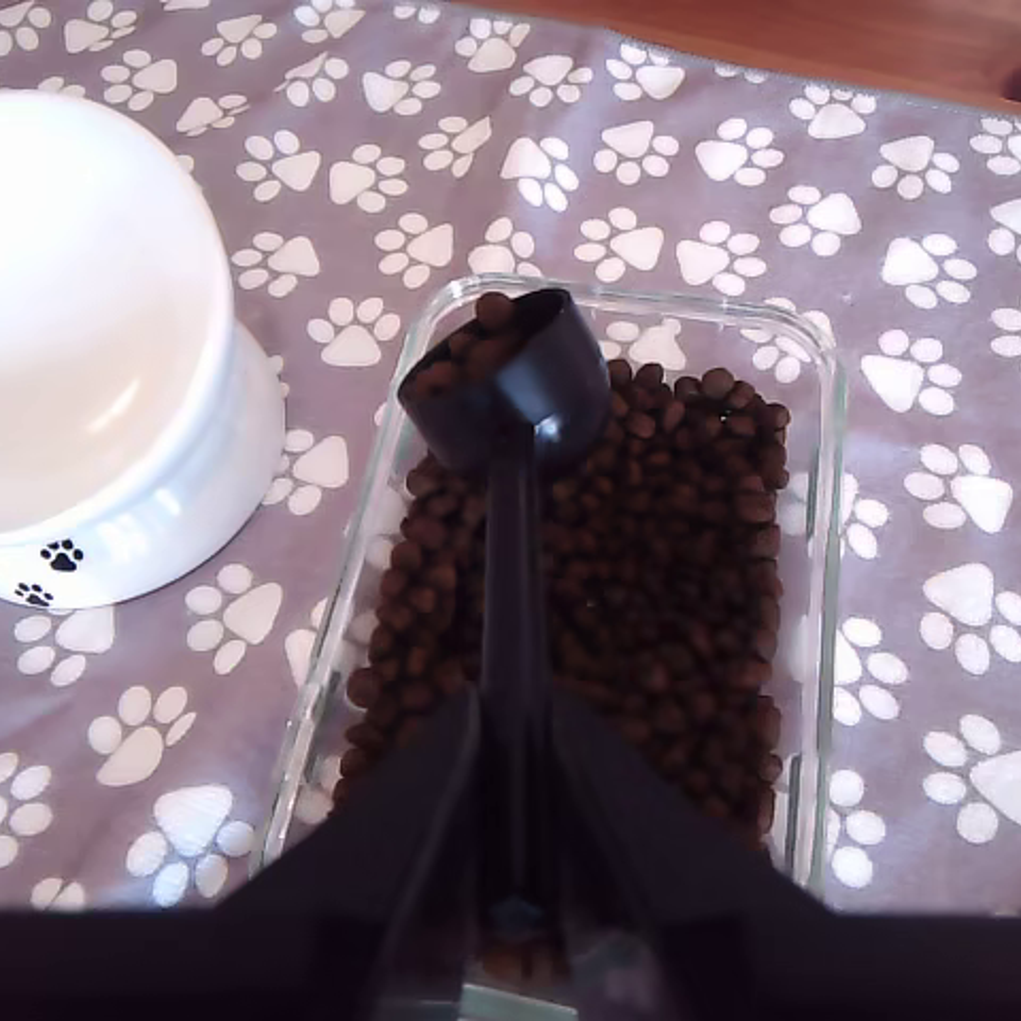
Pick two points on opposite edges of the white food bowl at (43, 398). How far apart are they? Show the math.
True span ≈ 14.7 cm
Opposite edges: (44, 94), (44, 605)
Apparent span = 605 - 94 = 511 px
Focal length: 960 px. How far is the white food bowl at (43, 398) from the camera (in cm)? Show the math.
Distance = focal length × true span / apparent span = 960 × 14.7 / 511 = 27.6 cm
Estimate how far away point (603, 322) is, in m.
0.337
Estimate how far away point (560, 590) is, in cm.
25.1
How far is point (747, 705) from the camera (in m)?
0.232
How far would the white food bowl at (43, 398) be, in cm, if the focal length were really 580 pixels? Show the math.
Distance = focal length × true span / apparent span = 580 × 14.7 / 511 = 16.7 cm
